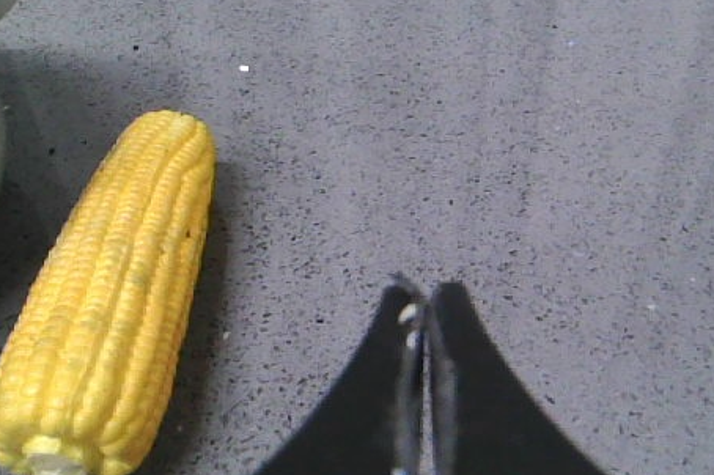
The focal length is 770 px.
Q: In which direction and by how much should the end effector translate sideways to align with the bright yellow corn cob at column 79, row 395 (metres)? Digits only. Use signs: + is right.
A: -0.097
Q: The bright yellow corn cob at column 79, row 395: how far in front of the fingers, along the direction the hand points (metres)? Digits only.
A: 0.080
